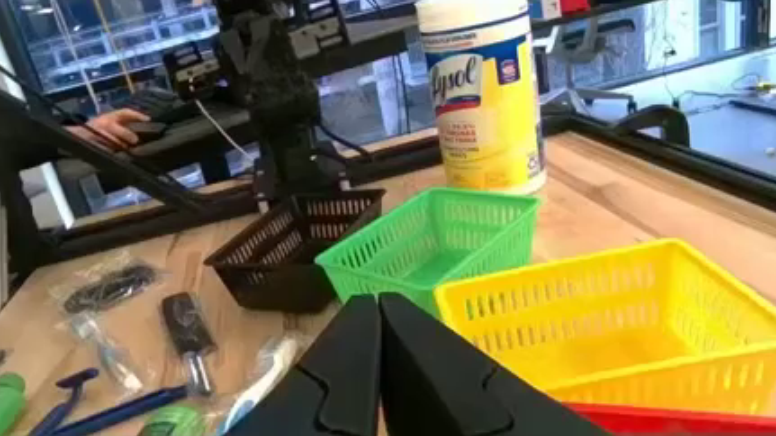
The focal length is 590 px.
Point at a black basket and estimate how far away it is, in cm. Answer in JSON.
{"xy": [274, 281], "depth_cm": 47.6}
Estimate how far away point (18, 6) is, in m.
3.233
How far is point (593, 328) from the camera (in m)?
0.359
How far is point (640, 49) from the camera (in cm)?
351.3
